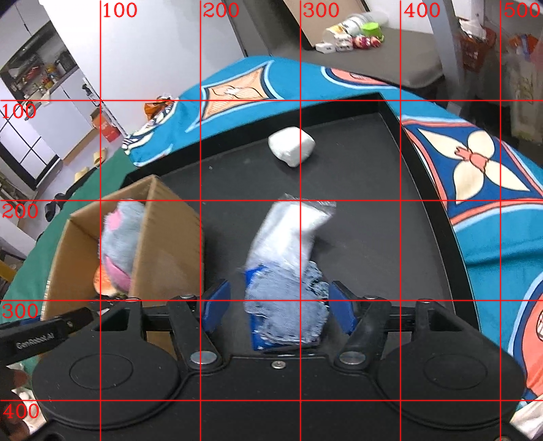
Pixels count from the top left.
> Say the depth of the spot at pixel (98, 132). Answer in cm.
189.2 centimetres
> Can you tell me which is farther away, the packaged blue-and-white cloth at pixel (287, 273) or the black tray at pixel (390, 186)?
The black tray
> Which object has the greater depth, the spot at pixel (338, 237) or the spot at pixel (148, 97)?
The spot at pixel (148, 97)
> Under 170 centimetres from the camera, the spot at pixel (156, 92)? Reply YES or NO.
YES
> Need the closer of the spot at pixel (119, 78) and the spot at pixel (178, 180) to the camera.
The spot at pixel (178, 180)
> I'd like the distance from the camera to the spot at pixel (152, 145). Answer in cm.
43.9 centimetres
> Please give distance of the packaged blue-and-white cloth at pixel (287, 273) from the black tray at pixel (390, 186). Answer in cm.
13.9 centimetres
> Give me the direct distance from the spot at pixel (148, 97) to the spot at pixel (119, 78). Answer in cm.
22.6 centimetres
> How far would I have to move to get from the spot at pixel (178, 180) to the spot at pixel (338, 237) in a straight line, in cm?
24.4 centimetres
